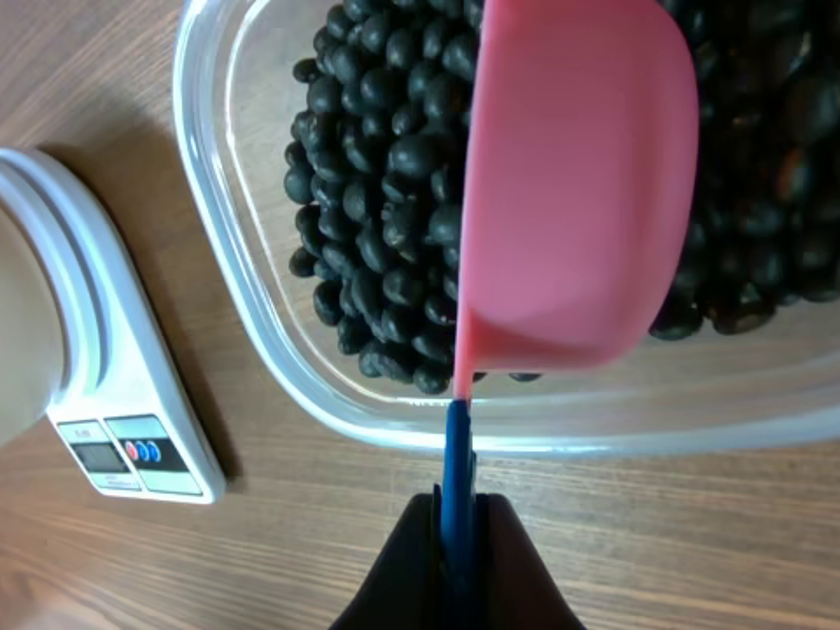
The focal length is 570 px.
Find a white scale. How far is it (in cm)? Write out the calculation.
Location: (119, 412)
Edges: (7, 149), (159, 499)
Apparent size = sqrt((159 - 7)**2 + (499 - 149)**2) = 382 px
Physical size ~ 21.4 cm
Distance = focal length * physical size / apparent size = 570 * 21.4 / 382 = 31.9 cm
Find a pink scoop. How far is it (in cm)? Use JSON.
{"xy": [581, 151], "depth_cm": 8.5}
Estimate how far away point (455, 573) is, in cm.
7.3
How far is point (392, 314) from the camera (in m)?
0.128
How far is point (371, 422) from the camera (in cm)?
13.8
